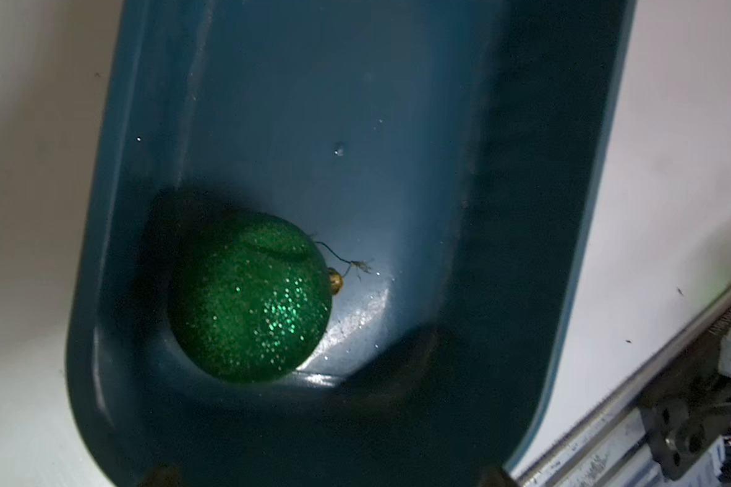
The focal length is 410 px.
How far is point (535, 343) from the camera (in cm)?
16.4
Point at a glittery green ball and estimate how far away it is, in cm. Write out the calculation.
Location: (251, 287)
Edges: (181, 345), (319, 253)
Size in pixels = sqrt((319 - 181)^2 + (345 - 253)^2) = 166 px
Actual size ≈ 5.6 cm
Distance = focal length * actual size / size in pixels = 410 * 5.6 / 166 = 13.8 cm
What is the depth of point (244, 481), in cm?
13.4
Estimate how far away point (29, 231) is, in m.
0.149
